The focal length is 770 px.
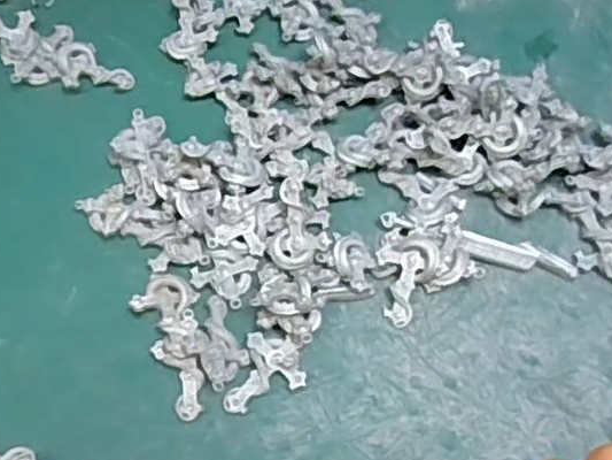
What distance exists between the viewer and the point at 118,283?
1.236 ft

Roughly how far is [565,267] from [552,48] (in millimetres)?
150

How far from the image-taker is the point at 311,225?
399 mm

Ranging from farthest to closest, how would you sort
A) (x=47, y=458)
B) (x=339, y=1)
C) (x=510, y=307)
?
(x=339, y=1), (x=510, y=307), (x=47, y=458)

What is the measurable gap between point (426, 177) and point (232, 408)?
16.2 centimetres

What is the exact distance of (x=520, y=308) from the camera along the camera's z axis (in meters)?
0.39

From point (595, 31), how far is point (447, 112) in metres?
0.13

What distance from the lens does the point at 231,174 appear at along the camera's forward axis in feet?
1.31

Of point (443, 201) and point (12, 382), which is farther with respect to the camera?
point (443, 201)

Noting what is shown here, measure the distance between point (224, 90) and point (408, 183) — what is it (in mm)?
115

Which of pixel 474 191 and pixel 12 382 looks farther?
pixel 474 191

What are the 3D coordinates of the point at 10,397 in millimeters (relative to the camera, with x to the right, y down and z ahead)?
(-141, 80, 349)

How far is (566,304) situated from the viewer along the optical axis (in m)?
0.39

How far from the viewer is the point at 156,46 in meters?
0.46

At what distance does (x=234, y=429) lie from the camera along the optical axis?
0.35 metres

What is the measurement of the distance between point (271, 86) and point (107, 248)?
0.13 metres

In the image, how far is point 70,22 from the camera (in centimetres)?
46.2

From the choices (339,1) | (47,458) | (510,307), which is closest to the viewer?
(47,458)

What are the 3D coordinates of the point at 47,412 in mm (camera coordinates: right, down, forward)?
(-122, 86, 347)

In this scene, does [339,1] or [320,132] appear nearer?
[320,132]

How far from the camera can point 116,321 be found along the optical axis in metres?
0.37

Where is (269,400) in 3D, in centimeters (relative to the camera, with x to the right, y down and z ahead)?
(-1.8, 8.1, 35.7)

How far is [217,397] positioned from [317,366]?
0.05 m
